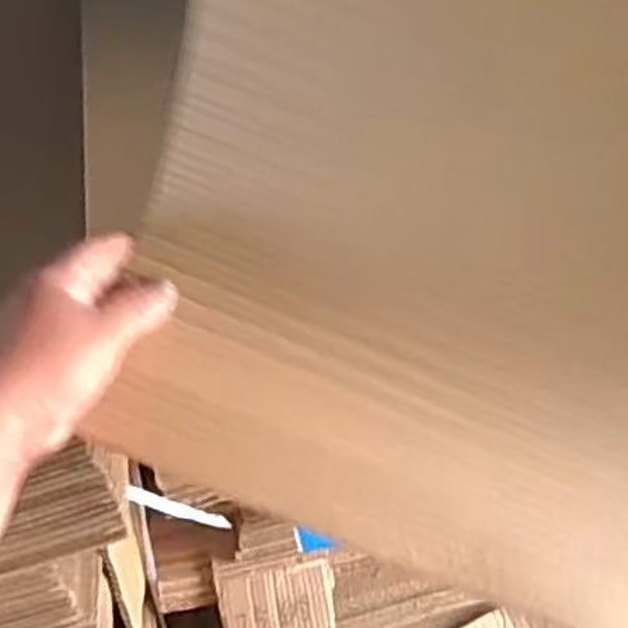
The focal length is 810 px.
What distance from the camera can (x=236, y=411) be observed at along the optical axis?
45.2 centimetres

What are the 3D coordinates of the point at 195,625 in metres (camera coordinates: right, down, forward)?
(-0.139, 0.376, 0.984)

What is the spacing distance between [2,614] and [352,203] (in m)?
0.477

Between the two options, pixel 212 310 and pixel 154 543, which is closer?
pixel 212 310

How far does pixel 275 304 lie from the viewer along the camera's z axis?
45.4 centimetres

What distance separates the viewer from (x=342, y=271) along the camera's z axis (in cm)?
44.8

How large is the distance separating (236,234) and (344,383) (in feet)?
0.333

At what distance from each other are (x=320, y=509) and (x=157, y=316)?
0.450 ft

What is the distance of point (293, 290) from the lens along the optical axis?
0.452 meters

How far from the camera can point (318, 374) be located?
17.87 inches

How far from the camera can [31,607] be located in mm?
682

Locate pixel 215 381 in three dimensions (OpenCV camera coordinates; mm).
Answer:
(-53, 38, 452)

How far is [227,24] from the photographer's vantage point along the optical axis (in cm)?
39.9

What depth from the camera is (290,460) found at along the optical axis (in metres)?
0.449

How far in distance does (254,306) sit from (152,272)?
5.9cm

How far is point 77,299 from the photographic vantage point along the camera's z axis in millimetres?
429

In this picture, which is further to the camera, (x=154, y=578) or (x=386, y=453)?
(x=154, y=578)

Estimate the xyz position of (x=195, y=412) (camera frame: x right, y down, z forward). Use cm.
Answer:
(-6.3, 5.4, 44.9)

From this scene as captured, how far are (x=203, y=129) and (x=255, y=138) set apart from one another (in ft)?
0.090

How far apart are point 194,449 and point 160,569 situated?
0.492m
